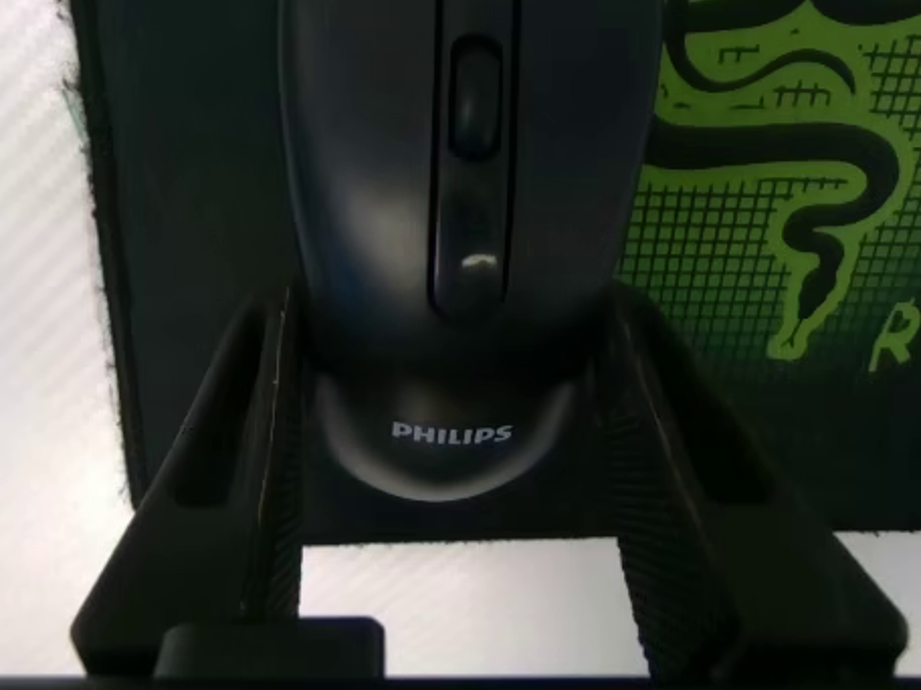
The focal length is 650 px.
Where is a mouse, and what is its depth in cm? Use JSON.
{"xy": [469, 71], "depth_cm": 8.8}
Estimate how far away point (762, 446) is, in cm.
8.6
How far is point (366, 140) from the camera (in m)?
0.092
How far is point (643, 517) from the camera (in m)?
0.090
